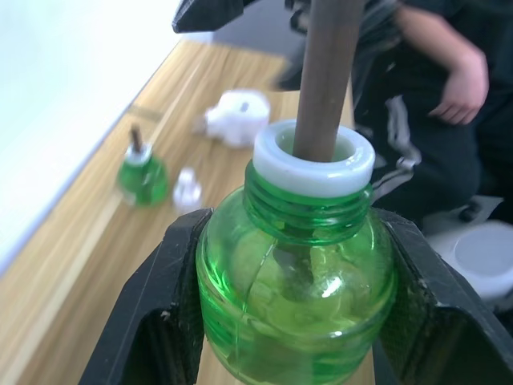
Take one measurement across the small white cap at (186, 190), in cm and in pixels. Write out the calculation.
Actual size: about 2.5 cm
Edges: (173, 191), (201, 189)
Apparent size = sqrt((201 - 173)^2 + (191 - 189)^2) = 28 px
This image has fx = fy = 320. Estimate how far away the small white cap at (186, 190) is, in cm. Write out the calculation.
Distance from the camera = focal length * actual size / apparent size = 320 * 2.5 / 28 = 28.6 cm
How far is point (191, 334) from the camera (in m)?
0.066
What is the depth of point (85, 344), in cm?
22.1
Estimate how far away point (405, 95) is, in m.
0.823
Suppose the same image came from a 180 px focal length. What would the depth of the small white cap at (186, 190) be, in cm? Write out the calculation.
Distance from the camera = focal length * actual size / apparent size = 180 * 2.5 / 28 = 16.1 cm
